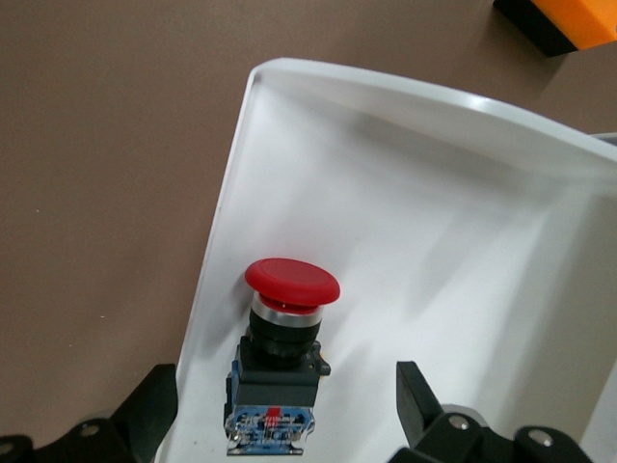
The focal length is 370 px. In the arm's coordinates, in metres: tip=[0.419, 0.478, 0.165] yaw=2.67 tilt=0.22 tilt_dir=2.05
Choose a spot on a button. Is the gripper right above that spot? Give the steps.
Button: at (278, 358)
Spot straight below the gripper: (286, 368)
Offset right in the picture ≈ -0.004 m
Offset up in the picture ≈ 0.015 m
Picture right, in the arm's axes = (cos(yaw), sin(yaw)) = (cos(2.67), sin(2.67)) = (-0.891, 0.454)
Picture up, in the arm's axes = (-sin(yaw), cos(yaw)) = (-0.454, -0.891)
Move = offset right × picture right + offset up × picture up = -0.004 × (-0.891, 0.454) + 0.015 × (-0.454, -0.891) = (-0.003, -0.015) m
Target = tip + move = (0.419, 0.478) + (-0.003, -0.015) = (0.416, 0.463) m
Length of the move = √((-0.003)² + (-0.015)²) = 0.015 m
Lined up (within 0.02 m)? 0.015 < 0.02, so yes
